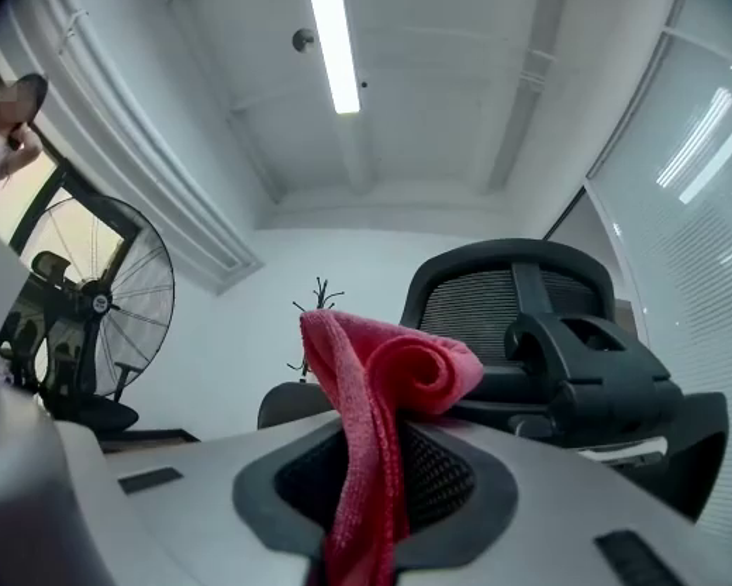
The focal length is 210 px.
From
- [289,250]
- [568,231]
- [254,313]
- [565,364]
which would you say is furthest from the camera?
[289,250]

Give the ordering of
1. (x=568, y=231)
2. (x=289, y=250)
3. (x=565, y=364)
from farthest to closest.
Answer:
1. (x=289, y=250)
2. (x=568, y=231)
3. (x=565, y=364)

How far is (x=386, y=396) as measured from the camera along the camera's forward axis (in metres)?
0.085

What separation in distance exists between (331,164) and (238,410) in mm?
2856

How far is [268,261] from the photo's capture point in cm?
227.0

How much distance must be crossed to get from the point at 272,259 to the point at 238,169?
1.172 meters

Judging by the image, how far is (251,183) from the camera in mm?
2375

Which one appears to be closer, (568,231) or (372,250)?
(568,231)

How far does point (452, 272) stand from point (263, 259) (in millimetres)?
2420

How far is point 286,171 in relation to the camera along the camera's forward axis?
8.428 feet

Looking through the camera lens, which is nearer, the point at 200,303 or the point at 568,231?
the point at 568,231

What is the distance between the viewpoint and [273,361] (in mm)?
1744

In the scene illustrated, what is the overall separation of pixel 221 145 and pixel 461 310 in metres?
2.813

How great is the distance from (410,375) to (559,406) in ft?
0.298

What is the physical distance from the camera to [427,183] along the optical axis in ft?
8.222

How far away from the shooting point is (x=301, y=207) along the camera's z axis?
265.1 cm

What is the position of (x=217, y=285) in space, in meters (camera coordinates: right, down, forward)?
(-1.751, -0.111, 2.261)

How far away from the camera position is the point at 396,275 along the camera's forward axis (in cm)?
189.8

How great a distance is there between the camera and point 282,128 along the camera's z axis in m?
2.038

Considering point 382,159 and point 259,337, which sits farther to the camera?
point 382,159

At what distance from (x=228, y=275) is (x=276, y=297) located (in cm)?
82.4

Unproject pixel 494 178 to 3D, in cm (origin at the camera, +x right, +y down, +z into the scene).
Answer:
(157.4, -146.4, 222.7)

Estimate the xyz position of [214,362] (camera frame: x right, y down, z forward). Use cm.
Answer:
(-153.2, 67.3, 184.3)
